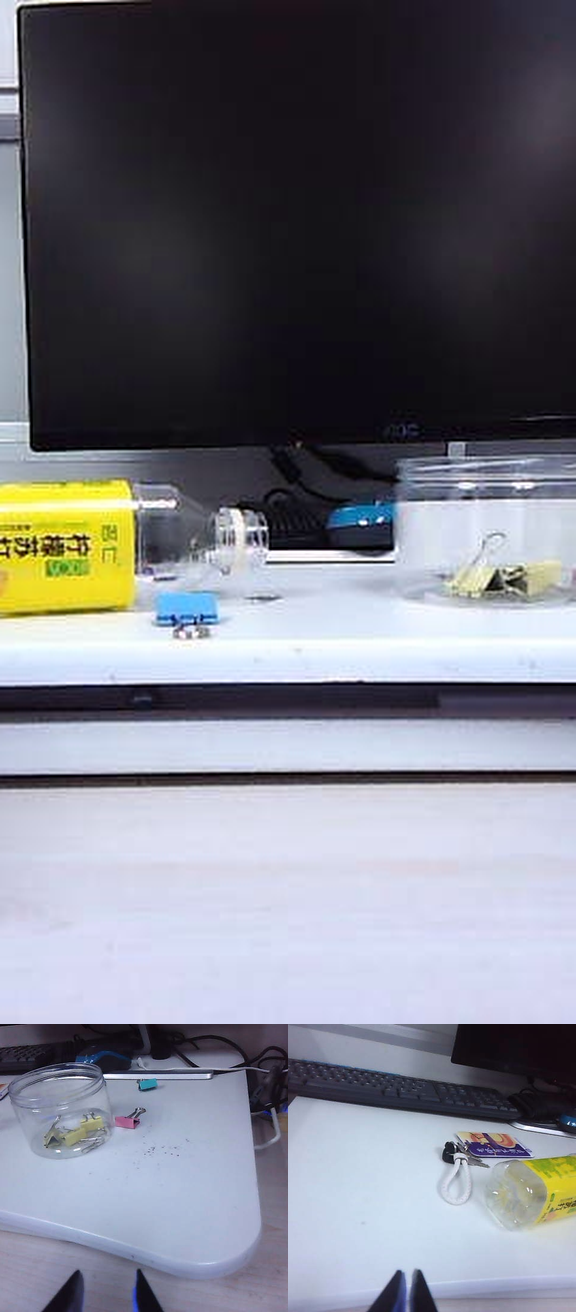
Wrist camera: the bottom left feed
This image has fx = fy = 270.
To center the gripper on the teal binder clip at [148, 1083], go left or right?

right

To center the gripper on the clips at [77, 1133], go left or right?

left

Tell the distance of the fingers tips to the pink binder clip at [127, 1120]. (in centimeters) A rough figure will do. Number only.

24

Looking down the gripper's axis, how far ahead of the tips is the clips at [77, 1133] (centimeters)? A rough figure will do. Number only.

19

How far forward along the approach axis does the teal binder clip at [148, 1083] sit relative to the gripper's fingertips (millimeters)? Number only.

342

